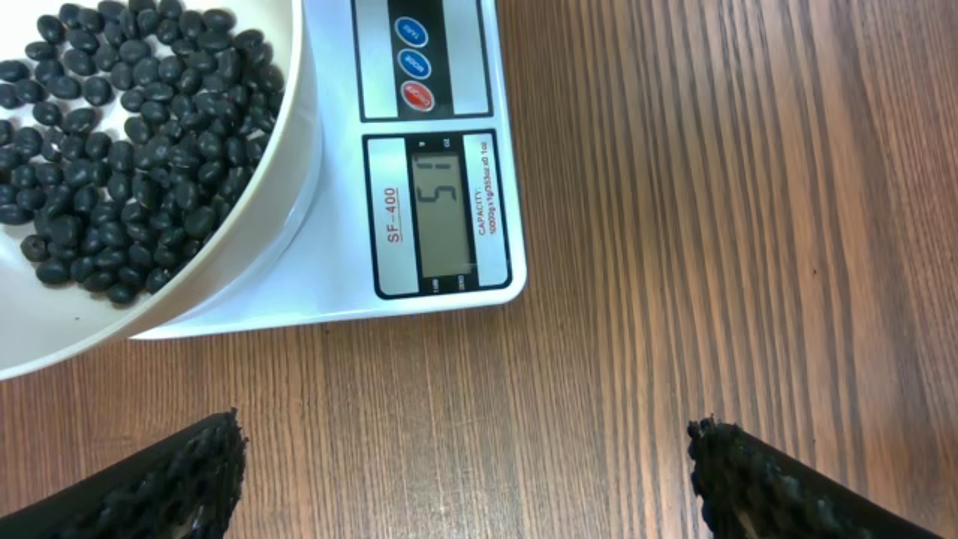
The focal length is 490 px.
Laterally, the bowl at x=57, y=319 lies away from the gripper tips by 141 millimeters to the left.
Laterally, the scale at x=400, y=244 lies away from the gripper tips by 32 millimeters to the left.
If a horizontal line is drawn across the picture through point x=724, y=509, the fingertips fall above it.
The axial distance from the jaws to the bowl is 66 millimeters.
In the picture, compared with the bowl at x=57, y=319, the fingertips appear lower.
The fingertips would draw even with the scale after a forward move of 112 millimeters.
